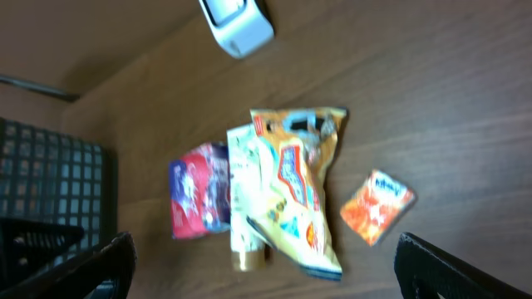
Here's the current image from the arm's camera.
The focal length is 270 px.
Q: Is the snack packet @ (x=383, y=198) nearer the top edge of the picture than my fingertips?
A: Yes.
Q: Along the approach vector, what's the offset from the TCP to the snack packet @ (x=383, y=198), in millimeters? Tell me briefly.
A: Roughly 176mm ahead of the tips.
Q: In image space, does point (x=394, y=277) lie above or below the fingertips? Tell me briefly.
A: In the camera image, point (x=394, y=277) is below the fingertips.
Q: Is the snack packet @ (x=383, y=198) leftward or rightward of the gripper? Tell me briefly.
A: Looks like right.
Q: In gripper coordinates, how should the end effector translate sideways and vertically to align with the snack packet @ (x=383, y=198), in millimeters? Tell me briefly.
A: Move the gripper 131mm to the right and 102mm down.
